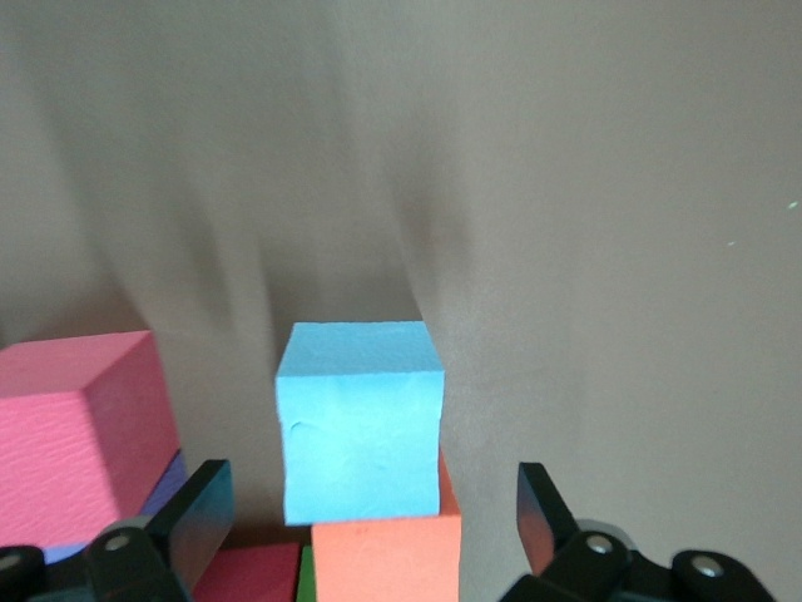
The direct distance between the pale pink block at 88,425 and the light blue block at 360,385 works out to 9.8 centimetres.
